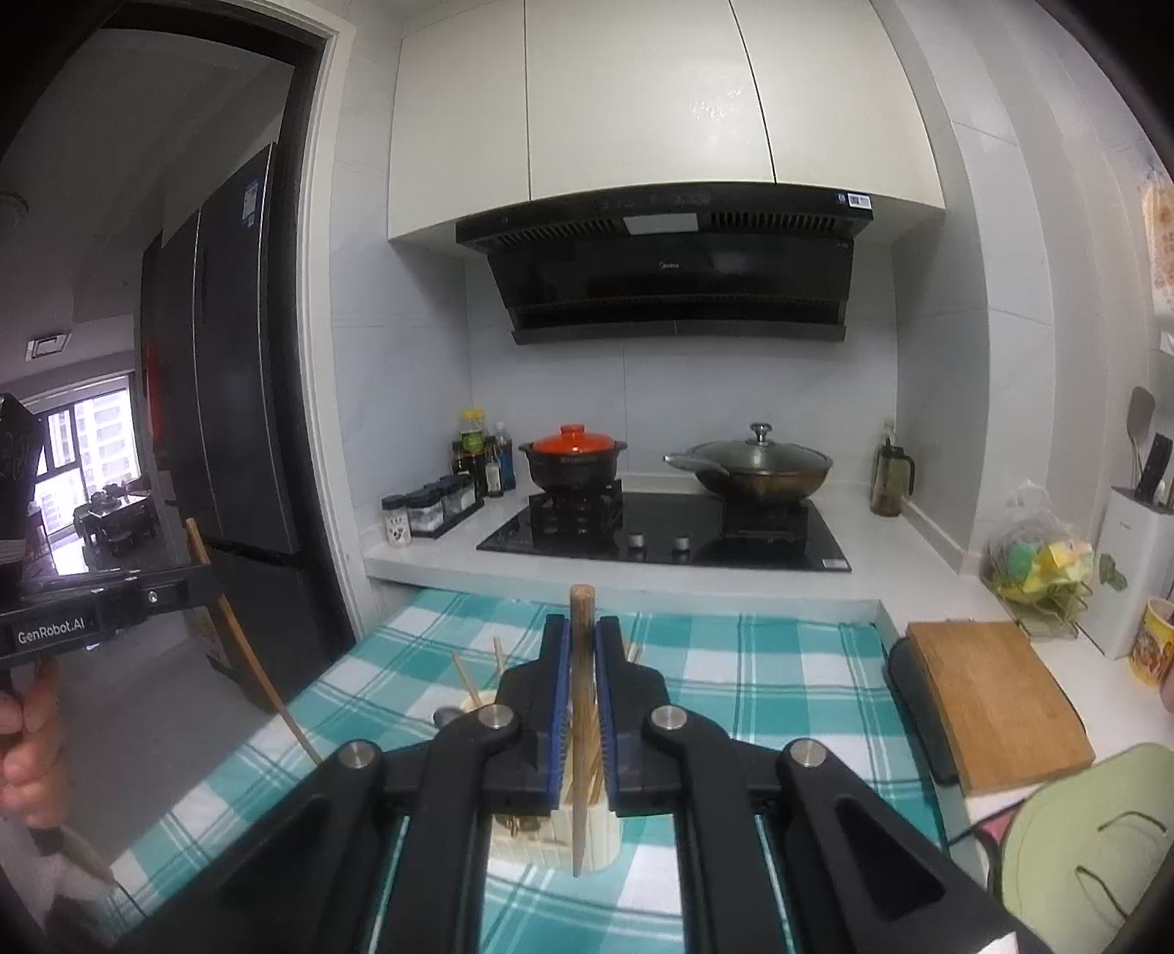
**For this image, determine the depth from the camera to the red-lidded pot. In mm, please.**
933 mm

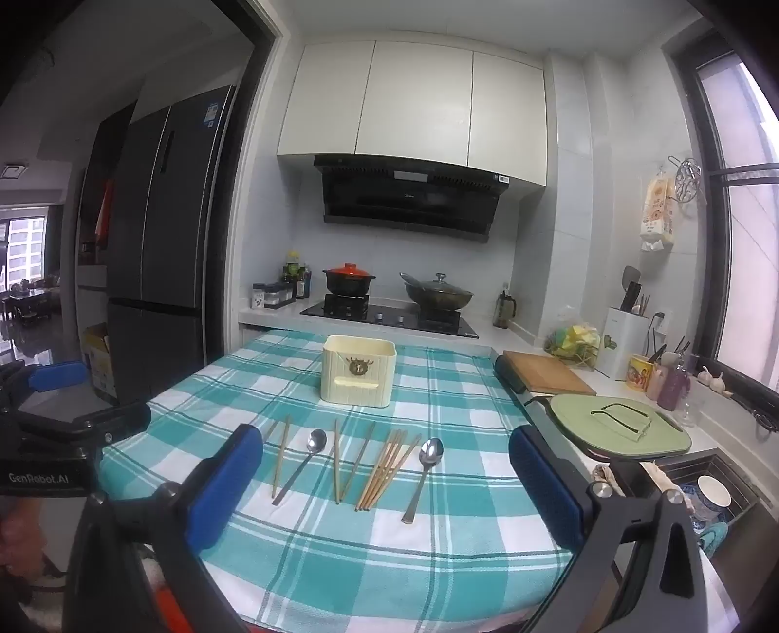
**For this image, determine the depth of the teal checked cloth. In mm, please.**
253 mm

